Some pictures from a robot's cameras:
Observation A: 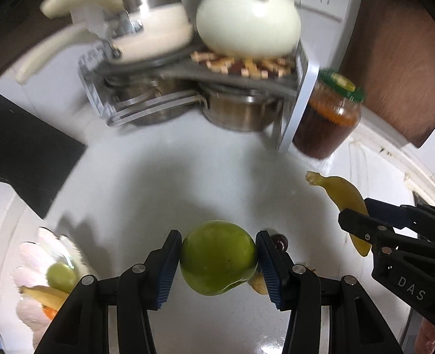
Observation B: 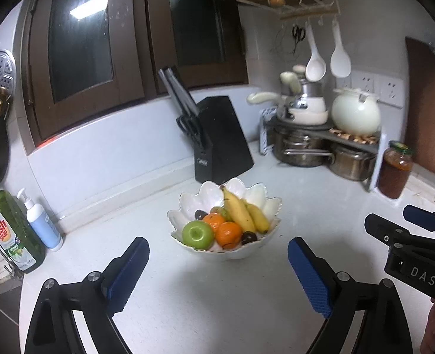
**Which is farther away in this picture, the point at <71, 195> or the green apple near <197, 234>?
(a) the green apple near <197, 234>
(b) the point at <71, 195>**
b

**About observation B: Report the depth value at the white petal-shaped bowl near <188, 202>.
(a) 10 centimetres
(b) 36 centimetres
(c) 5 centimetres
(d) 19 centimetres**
b

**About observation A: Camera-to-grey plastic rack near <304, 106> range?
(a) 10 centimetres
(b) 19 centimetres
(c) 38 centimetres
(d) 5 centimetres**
b

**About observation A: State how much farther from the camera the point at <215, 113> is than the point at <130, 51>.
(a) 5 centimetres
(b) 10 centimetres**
b

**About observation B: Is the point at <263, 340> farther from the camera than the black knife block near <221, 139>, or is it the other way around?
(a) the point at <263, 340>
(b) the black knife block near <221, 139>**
b

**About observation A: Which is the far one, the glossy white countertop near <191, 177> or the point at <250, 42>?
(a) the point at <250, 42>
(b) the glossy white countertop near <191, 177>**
b

